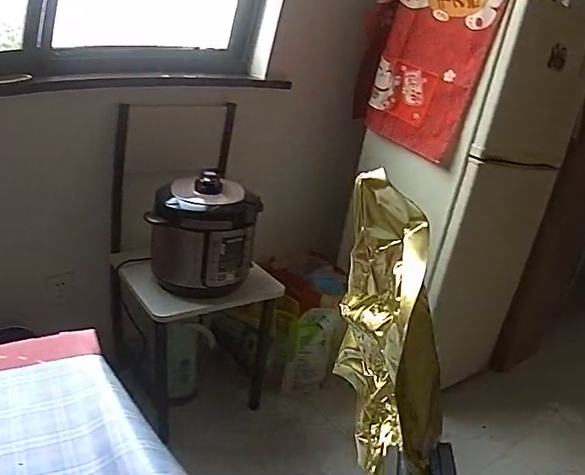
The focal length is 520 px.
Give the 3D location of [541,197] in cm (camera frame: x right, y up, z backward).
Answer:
(82.3, 15.8, -161.3)

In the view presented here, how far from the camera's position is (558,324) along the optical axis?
242.1 cm

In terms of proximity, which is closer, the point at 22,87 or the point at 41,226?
the point at 22,87

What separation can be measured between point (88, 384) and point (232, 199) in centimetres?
80.2

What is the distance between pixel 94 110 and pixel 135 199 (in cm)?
30.6

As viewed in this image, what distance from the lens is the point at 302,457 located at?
141.7 centimetres

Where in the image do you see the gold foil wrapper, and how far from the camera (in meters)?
(392, 334), 0.129 meters

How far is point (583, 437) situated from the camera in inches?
63.55

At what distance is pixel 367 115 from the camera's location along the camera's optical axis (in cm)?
168.7

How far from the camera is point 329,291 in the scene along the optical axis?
173.6 cm

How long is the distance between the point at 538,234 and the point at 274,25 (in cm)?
119.7

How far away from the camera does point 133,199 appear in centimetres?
150.4

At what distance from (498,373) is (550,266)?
493 millimetres

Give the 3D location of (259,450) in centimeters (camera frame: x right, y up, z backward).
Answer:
(-11.2, -60.6, -142.8)

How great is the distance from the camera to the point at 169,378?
1501mm

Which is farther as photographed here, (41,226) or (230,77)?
(230,77)

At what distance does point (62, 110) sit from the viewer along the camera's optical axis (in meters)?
1.272

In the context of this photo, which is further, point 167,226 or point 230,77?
point 230,77
